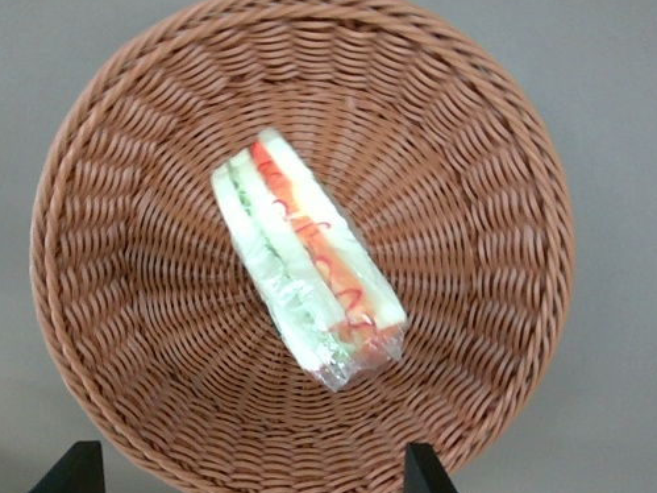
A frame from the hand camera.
Operator: Checking alignment with the basket near x=425, y=141: does the arm go left or right?
Robot: right
Operator: How far away along the pointing direction is the basket near x=425, y=141 from the gripper fingertips in centimeters?
Robot: about 15.8 cm
